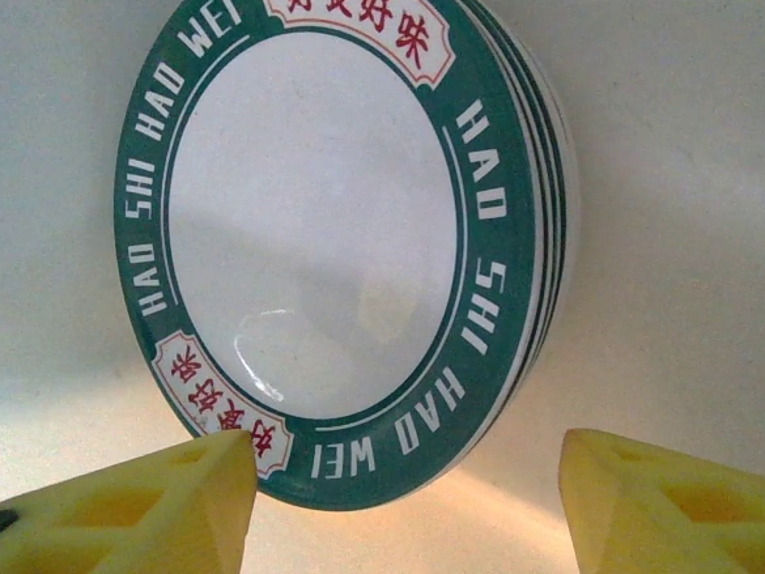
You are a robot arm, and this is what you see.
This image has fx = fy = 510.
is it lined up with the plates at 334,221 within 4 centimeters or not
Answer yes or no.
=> yes
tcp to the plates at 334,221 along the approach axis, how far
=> 3.6 inches
